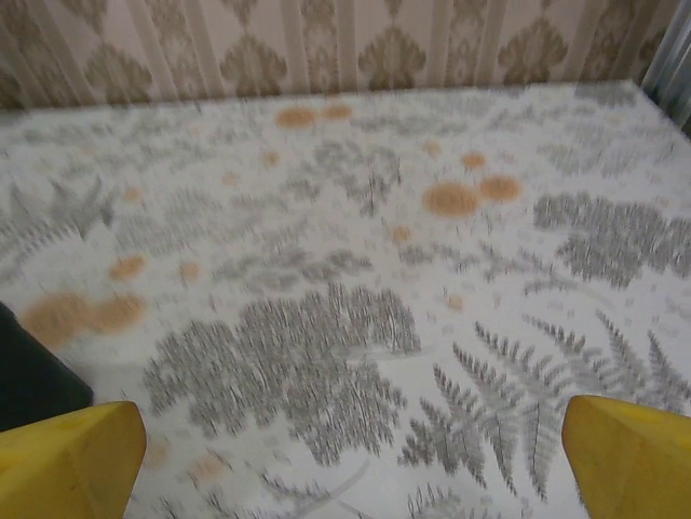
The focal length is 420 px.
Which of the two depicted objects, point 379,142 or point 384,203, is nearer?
point 384,203

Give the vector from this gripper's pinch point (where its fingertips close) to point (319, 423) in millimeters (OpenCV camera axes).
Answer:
(-16, 47, 119)

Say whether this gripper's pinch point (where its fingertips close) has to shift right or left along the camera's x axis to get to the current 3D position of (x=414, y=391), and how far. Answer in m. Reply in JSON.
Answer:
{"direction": "right", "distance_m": 0.033}

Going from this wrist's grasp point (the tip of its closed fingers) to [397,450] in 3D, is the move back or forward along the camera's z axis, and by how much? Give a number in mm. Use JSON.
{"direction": "forward", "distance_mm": 108}

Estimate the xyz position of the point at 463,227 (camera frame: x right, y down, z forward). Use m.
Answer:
(0.082, -0.022, 0.300)

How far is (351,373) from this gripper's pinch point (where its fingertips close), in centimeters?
13.9

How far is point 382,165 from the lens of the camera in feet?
1.151

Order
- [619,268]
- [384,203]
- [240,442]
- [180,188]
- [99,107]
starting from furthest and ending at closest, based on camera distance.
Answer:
[99,107], [180,188], [384,203], [619,268], [240,442]

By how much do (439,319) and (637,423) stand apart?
0.175 meters

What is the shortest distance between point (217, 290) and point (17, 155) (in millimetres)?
279

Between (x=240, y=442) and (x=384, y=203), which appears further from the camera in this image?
(x=384, y=203)

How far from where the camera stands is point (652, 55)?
423 mm

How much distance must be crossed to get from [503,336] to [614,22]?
357mm

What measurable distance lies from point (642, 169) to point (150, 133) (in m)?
0.435

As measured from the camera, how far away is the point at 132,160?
374 mm

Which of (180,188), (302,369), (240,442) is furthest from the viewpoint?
(180,188)

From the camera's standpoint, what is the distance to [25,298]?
0.275m

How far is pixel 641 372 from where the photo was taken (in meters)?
0.221

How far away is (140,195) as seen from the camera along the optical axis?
0.342 metres

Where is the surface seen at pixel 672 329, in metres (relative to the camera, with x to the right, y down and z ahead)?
(0.184, 0.040, 0.237)

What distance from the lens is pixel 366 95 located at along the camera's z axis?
0.430 m

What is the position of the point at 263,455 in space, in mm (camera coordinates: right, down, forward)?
(-41, 95, 203)

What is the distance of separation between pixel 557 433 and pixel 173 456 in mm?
188

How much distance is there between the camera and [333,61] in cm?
42.6

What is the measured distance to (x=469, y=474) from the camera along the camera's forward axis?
193 mm

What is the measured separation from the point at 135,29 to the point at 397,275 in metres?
0.352
